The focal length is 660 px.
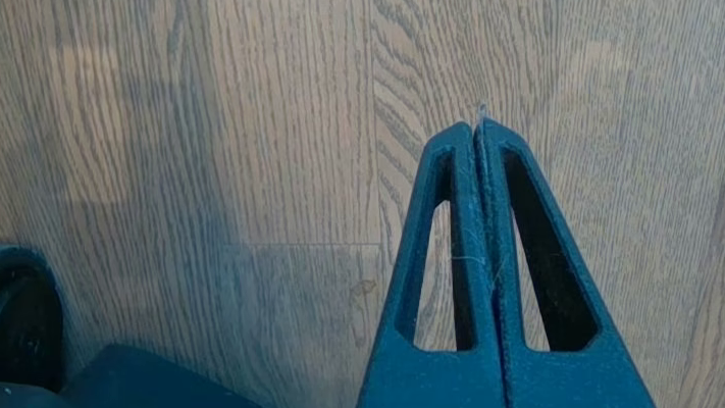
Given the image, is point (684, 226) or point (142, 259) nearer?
point (684, 226)

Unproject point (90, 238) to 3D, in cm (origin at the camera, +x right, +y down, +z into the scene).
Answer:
(-21.2, 2.6, 53.8)

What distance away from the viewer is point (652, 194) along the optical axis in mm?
457

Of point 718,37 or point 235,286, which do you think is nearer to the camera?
point 718,37

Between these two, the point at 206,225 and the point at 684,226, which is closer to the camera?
the point at 684,226

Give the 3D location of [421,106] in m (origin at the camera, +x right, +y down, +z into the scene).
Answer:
(0.041, -0.067, 0.453)

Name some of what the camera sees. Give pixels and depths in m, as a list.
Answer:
- floor [685,106]: 0.426 m

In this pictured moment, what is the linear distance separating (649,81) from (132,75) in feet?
1.17

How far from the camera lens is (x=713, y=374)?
0.52 meters

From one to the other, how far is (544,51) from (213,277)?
30.9 cm

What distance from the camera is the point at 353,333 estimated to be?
21.53 inches

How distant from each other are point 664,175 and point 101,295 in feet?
1.48

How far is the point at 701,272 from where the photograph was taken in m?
0.48

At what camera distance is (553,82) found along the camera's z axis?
43.1cm

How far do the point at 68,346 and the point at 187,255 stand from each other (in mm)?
145

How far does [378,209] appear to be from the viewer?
49.3cm

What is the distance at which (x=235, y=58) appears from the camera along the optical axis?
1.496 ft

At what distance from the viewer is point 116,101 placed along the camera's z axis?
0.48m
